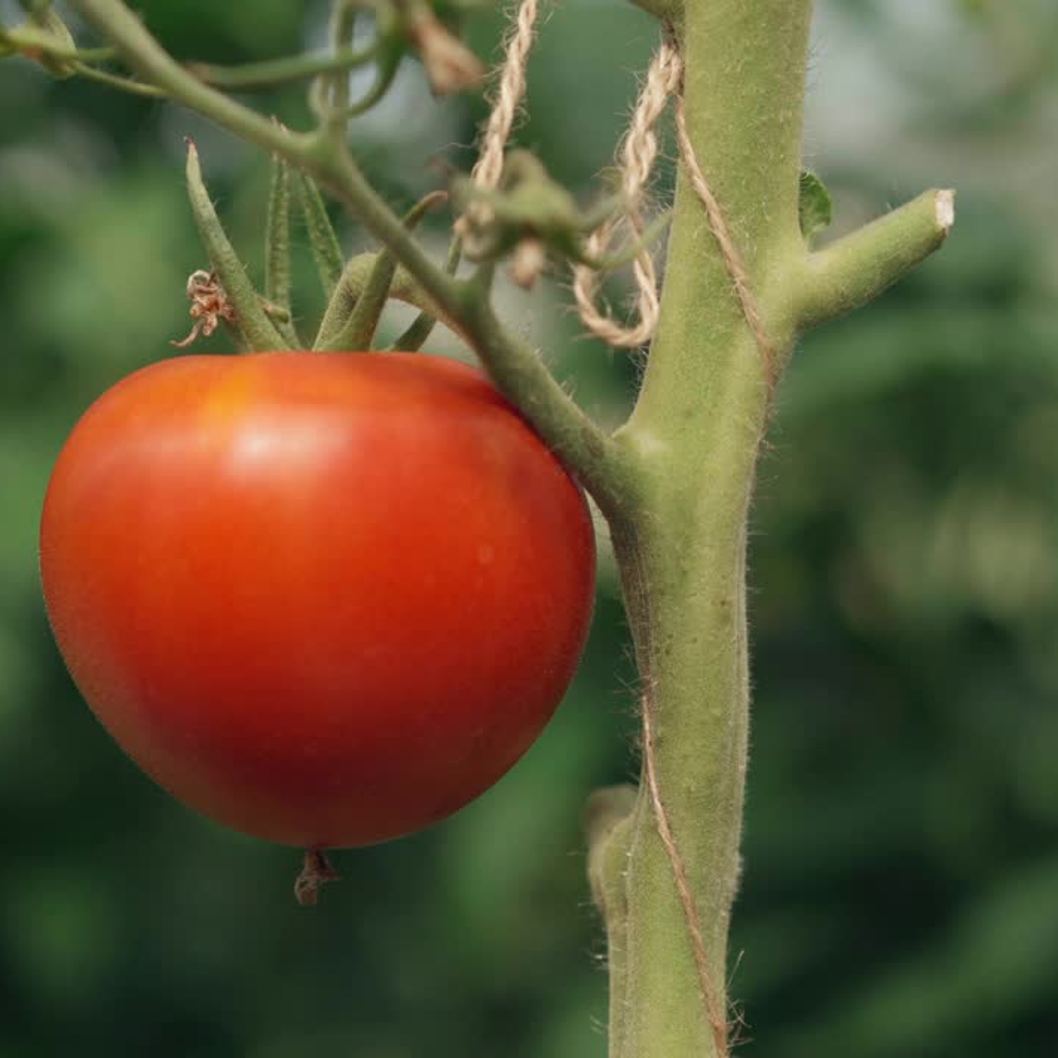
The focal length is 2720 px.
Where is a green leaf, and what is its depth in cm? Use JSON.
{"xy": [231, 268], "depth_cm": 37.5}
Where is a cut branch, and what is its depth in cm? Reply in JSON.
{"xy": [872, 257], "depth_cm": 36.3}
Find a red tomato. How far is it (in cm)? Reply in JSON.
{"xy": [315, 584], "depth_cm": 36.0}
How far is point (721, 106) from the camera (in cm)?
36.3
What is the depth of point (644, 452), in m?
0.358
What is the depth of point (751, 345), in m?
0.362
